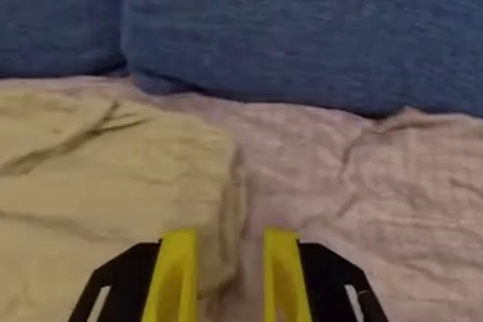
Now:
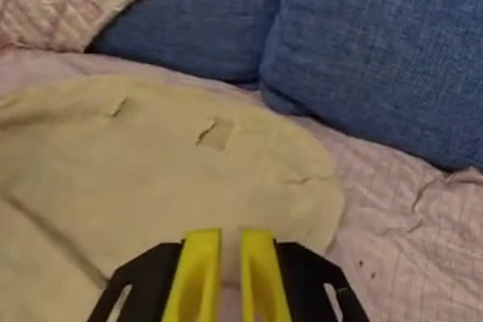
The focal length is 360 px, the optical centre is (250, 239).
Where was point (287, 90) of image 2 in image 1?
[153, 65]
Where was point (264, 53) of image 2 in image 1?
[121, 28]
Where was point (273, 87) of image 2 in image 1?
[140, 67]
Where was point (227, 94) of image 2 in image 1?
[92, 89]
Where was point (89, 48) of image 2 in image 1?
out of view
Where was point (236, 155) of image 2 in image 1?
[100, 167]
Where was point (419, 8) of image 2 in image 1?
out of view
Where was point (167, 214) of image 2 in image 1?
[19, 273]
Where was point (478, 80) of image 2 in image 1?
out of view
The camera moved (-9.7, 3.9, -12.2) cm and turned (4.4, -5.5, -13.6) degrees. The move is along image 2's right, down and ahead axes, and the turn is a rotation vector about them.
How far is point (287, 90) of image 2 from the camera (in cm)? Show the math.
In image 1: (153, 65)
Lens distortion: too large to triangulate
Depth ≈ 60.9 cm
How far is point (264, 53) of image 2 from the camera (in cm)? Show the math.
In image 1: (121, 28)
Lens distortion: too large to triangulate
Depth ≈ 62.4 cm
